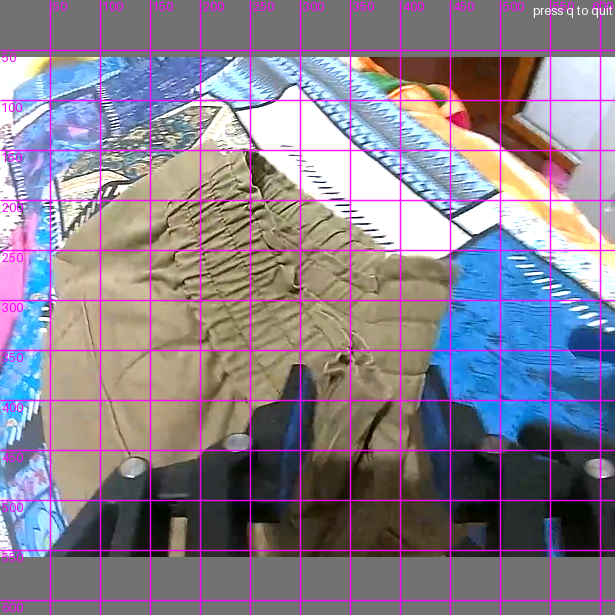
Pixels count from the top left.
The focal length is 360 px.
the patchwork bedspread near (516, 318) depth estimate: 23.6 cm.
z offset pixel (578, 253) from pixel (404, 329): 8.1 cm.
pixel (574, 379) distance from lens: 19.6 cm.
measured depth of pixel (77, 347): 18.4 cm.
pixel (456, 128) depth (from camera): 36.7 cm.
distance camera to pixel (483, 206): 30.6 cm.
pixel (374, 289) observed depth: 18.8 cm.
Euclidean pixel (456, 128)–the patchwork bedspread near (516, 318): 26.1 cm.
